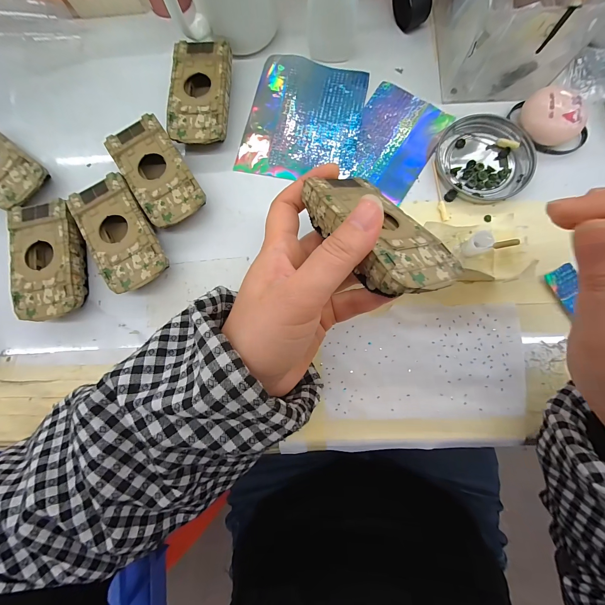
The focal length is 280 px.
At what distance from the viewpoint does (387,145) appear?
24.7 cm

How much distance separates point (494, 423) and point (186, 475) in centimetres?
21.6

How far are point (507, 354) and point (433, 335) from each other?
0.06 m

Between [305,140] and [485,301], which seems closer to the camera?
[485,301]

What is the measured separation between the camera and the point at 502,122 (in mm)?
242

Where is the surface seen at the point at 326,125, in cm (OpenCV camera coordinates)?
(2.2, -16.5, 25.7)

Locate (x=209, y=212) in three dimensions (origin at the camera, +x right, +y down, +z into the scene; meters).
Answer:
(-0.083, -0.080, 0.246)

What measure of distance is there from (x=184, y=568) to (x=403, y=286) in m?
0.96

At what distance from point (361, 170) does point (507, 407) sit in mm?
226

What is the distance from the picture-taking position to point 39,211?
0.743ft

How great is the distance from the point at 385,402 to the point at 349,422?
32mm

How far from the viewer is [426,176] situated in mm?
243

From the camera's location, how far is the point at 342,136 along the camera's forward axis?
0.25 meters

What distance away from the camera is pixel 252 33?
10.39 inches

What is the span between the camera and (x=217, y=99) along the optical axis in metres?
0.24

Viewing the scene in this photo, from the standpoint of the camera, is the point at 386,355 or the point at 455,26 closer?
the point at 386,355

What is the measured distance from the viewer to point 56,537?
0.508 ft

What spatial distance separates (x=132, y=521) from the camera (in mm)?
155

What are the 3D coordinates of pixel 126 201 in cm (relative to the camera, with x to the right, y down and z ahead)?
(-14.5, -8.3, 22.7)

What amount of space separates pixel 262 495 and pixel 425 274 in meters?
0.38

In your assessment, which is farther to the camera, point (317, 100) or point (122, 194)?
point (317, 100)
